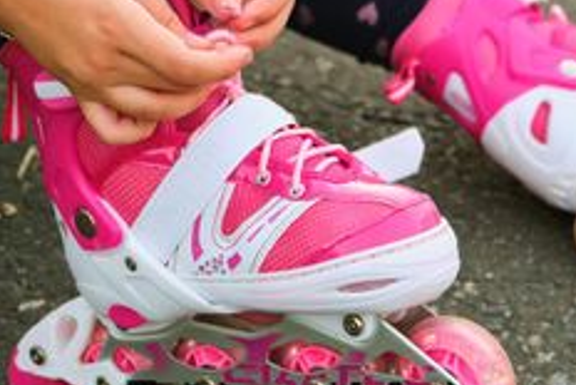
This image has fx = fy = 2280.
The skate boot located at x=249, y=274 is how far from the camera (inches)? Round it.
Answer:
~45 inches
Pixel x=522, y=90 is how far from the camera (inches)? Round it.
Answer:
~55 inches
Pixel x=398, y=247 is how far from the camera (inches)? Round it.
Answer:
~45 inches
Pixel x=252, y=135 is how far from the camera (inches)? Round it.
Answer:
~46 inches
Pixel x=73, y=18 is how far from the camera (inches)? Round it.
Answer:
~42 inches
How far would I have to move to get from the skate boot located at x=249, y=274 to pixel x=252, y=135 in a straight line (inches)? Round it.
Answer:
~3 inches
